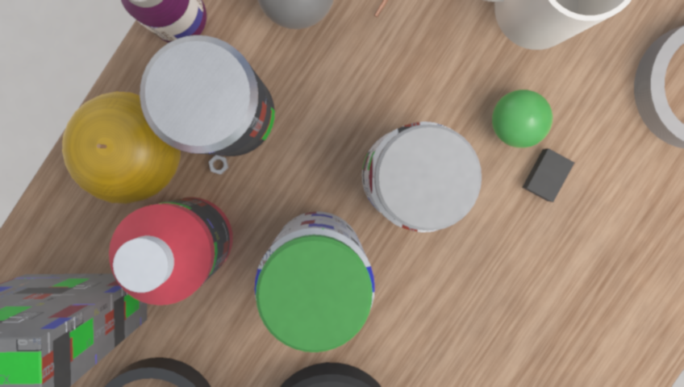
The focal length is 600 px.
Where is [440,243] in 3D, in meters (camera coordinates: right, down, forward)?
(0.077, 0.039, 0.463)

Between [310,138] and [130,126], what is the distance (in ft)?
0.44

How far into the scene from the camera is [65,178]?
452mm

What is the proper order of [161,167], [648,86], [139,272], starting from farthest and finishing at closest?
[648,86] > [161,167] > [139,272]

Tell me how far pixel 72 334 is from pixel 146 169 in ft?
0.38

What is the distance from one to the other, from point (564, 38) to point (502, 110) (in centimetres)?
6.5

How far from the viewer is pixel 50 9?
111.3 cm

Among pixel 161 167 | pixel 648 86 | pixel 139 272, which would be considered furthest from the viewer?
pixel 648 86

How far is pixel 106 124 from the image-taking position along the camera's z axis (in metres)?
0.38

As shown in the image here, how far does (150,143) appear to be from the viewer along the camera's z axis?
39.0cm

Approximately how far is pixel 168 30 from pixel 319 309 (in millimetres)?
220

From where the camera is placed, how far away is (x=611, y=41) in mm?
459

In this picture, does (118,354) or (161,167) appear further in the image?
(118,354)

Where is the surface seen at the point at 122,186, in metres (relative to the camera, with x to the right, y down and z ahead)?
(-0.144, -0.004, 0.392)

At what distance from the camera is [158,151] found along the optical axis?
1.296 ft

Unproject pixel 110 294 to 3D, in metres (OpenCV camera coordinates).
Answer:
(-0.148, 0.065, 0.381)

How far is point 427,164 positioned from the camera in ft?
1.19

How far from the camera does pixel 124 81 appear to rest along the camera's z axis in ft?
1.48

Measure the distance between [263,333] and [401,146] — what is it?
7.69 inches

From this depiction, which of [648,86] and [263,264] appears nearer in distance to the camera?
[263,264]

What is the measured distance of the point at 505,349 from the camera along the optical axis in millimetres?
468

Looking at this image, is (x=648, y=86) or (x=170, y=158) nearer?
(x=170, y=158)

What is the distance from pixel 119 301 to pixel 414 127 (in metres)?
0.23
